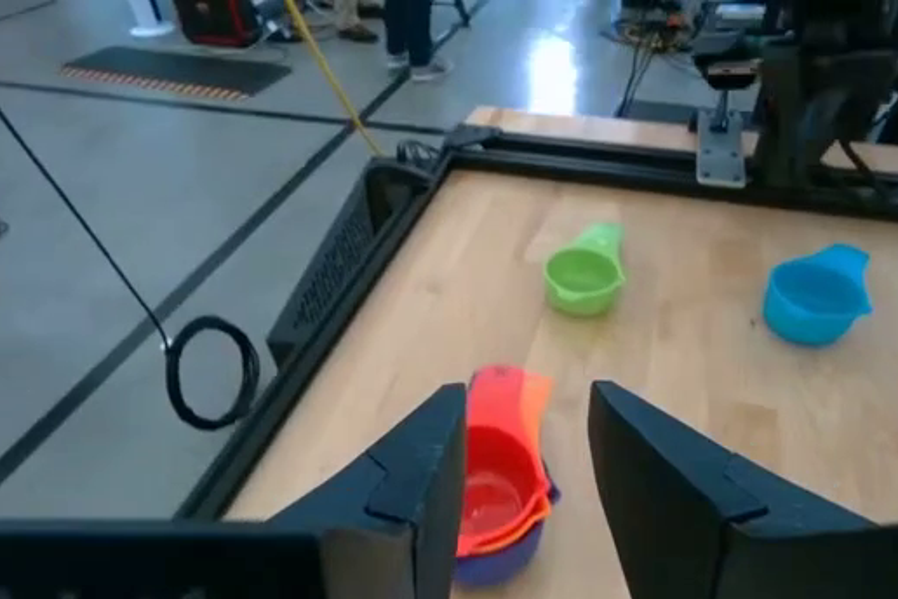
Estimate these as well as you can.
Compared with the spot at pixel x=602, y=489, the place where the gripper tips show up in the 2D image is higher.
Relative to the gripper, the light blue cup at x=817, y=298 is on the right.
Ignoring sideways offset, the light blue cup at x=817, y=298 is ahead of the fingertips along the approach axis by 345 millimetres.
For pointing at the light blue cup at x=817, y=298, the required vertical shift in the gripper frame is down.
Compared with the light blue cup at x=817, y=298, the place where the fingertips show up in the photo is lower.
